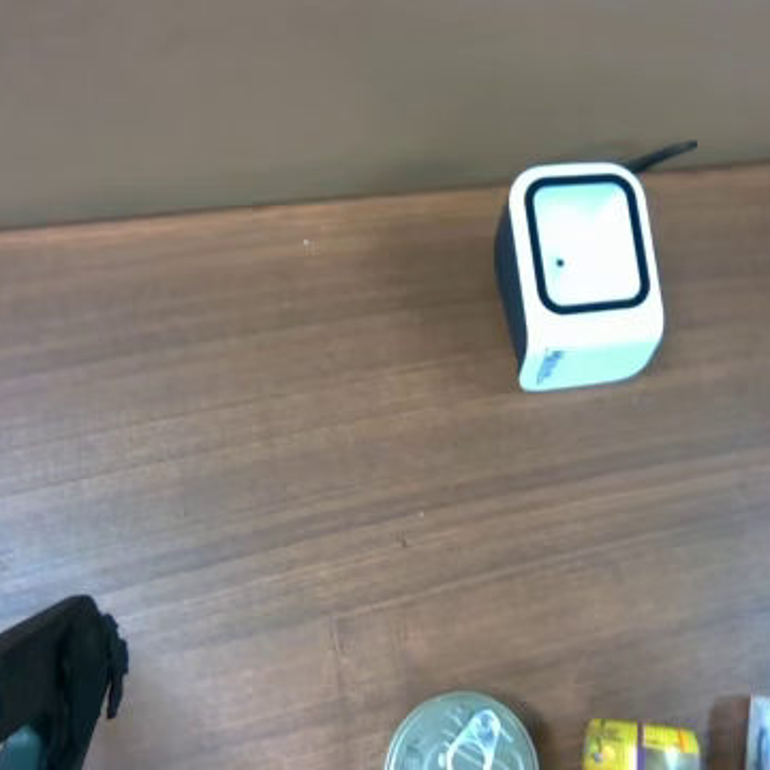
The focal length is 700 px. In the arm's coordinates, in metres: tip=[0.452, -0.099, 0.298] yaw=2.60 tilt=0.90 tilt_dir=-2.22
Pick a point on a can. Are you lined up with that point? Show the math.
Can: pixel (460, 734)
Going straight down, the gripper lands at: (381, 692)
Offset right in the picture ≈ 0.039 m
Offset up in the picture ≈ -0.020 m
Picture right, in the arm's axes = (cos(yaw), sin(yaw)) = (cos(2.60), sin(2.60)) = (-0.857, 0.516)
Picture up, in the arm's axes = (-sin(yaw), cos(yaw)) = (-0.516, -0.857)
Move = offset right · picture right + offset up · picture up = 0.039 · (-0.857, 0.516) + (-0.020) · (-0.516, -0.857) = (-0.023, 0.037) m
Goal = tip + move = (0.452, -0.099) + (-0.023, 0.037) = (0.429, -0.062) m
Distance to move = √((-0.023)² + 0.037²) = 0.044 m
Lined up (within 0.02 m)? 0.044 ≥ 0.02, so no
